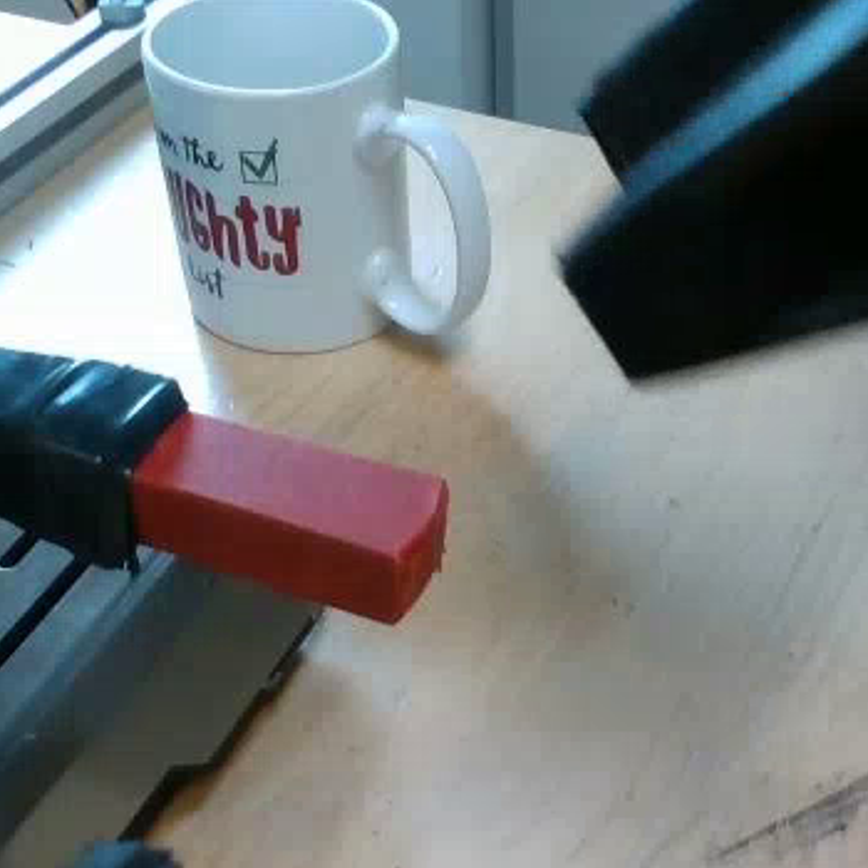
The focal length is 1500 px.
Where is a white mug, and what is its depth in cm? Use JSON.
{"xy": [283, 125], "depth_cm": 46.0}
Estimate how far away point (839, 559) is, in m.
0.455
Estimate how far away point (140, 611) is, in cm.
35.0
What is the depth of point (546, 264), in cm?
56.9
